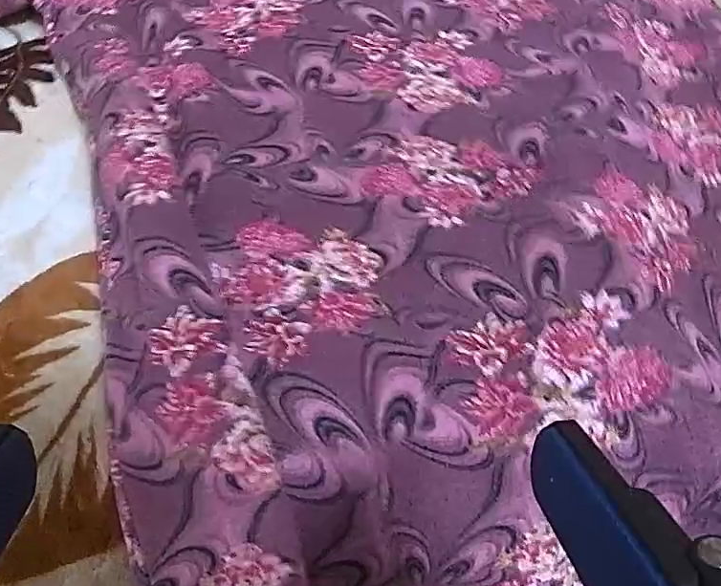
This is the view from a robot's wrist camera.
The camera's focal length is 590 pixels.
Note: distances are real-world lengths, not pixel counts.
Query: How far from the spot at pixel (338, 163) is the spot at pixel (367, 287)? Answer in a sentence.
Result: A straight line from the spot at pixel (367, 287) to the spot at pixel (338, 163) would be 5.6 centimeters long.
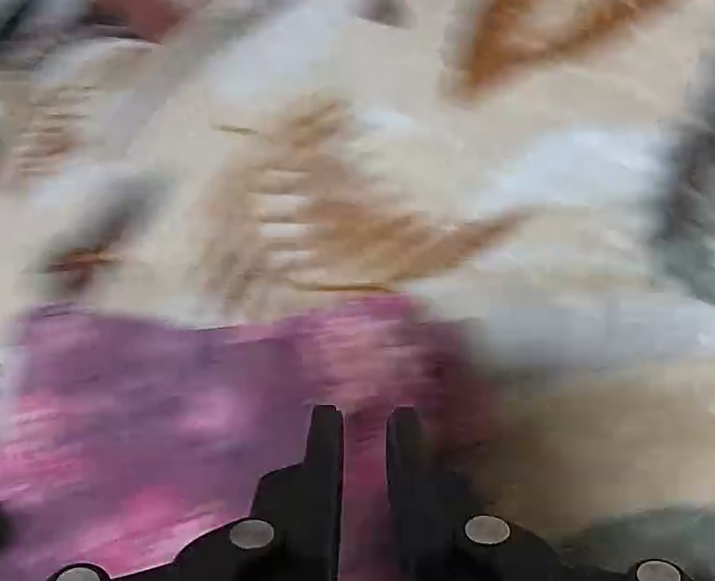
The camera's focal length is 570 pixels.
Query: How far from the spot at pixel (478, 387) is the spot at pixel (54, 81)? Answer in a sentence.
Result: A straight line from the spot at pixel (54, 81) to the spot at pixel (478, 387) would be 60.1 centimeters long.
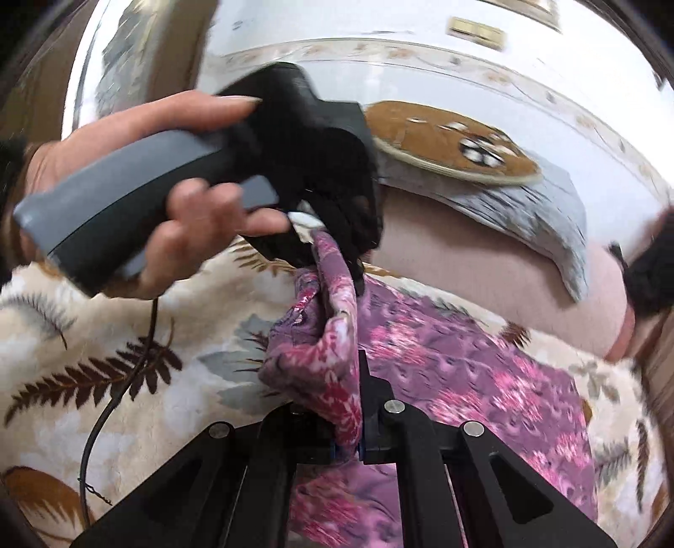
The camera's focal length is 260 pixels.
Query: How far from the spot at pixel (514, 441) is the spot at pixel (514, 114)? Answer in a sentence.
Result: A straight line from the spot at pixel (514, 114) to the spot at pixel (514, 441) would be 77.0 centimeters long.
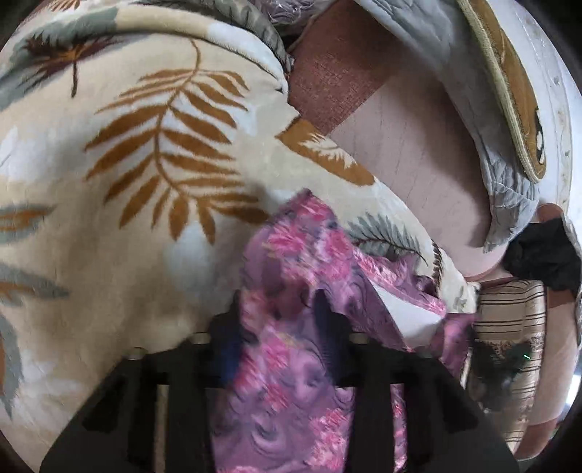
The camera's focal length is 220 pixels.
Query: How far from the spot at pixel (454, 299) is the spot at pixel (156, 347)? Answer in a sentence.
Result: A straight line from the spot at pixel (156, 347) to the spot at pixel (454, 299) would be 52.0 centimeters long.
